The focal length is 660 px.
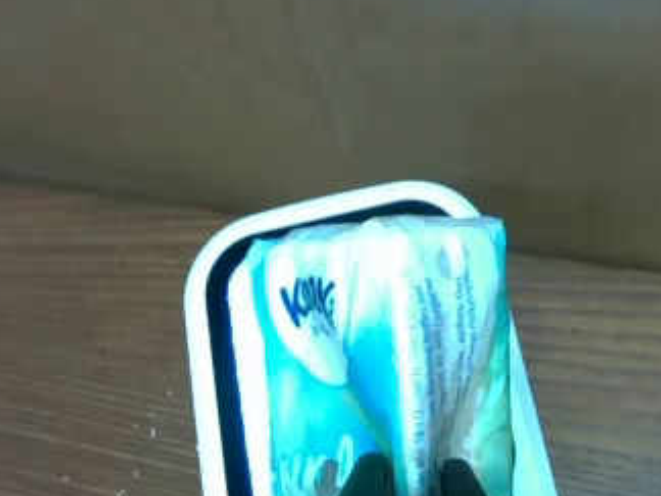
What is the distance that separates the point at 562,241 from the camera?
264mm

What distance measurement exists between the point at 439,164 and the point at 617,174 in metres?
0.068

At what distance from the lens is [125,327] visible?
0.304 m

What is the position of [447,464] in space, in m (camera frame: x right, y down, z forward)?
(0.016, 0.028, 0.086)

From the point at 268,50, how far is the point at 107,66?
3.33 inches

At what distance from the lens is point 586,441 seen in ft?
0.716

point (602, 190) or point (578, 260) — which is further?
point (578, 260)

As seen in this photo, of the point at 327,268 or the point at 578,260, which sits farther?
the point at 578,260

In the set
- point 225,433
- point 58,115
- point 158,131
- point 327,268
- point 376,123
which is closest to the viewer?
point 327,268

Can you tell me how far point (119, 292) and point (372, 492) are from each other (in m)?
0.260

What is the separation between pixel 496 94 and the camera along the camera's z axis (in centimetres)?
22.0

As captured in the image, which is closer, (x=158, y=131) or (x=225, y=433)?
(x=225, y=433)

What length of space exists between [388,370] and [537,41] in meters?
0.146

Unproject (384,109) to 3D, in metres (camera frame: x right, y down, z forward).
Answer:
(0.021, -0.052, 0.247)

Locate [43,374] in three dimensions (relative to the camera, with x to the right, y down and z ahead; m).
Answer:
(-0.119, 0.054, 0.301)

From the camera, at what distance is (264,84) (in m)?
0.264

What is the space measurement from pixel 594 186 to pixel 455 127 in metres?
0.056

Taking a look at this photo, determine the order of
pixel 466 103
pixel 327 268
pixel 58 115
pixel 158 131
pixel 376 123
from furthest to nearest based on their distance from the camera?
1. pixel 58 115
2. pixel 158 131
3. pixel 376 123
4. pixel 466 103
5. pixel 327 268

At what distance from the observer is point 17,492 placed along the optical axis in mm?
270

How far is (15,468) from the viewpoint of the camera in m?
0.276

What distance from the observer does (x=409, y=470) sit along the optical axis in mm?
83

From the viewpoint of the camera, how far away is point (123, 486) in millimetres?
259

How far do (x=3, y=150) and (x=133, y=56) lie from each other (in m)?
0.146
